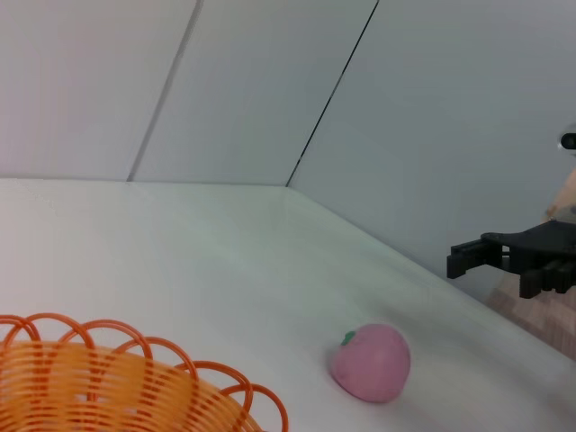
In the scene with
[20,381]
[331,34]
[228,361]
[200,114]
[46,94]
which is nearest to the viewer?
[20,381]

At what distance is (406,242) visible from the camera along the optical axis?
0.952 meters

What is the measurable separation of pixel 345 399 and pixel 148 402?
0.178 meters

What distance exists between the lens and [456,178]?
0.917 m

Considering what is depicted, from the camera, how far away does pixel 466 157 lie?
91.0 cm

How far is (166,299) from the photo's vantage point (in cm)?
44.5

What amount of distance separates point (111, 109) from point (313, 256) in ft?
1.010

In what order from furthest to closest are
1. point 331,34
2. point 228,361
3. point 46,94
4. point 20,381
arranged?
point 331,34
point 46,94
point 228,361
point 20,381

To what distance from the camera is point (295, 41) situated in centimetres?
81.4

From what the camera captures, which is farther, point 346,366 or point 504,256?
point 504,256

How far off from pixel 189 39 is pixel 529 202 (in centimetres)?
58.0

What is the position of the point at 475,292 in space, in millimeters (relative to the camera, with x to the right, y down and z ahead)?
(319, 123, 909)

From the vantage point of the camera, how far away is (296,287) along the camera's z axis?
0.594 m

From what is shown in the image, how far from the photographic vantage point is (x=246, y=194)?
840mm

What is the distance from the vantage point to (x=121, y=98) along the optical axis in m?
0.583

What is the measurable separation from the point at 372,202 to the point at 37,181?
0.594 m

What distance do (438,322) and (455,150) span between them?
1.114 ft

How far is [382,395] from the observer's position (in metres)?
0.434

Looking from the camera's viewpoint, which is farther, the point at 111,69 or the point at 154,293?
the point at 111,69

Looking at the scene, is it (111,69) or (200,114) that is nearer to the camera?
(111,69)

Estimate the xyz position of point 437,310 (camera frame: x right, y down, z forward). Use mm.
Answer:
(211, 124, 747)

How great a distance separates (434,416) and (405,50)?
0.671 m

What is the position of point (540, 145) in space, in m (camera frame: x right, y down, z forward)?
(0.403, -0.114, 0.864)
